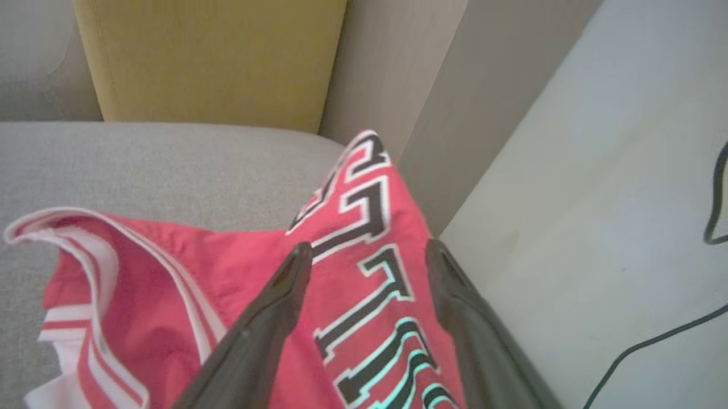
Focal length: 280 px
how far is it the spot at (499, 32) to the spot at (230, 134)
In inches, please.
approximately 12.6 inches
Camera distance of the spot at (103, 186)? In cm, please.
approximately 18.4 centimeters
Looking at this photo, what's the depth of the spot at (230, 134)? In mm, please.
approximately 295 millimeters
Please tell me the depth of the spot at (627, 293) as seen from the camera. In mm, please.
approximately 412 millimeters
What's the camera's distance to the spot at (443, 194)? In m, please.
approximately 0.525 meters
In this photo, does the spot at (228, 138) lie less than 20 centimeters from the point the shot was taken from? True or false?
false
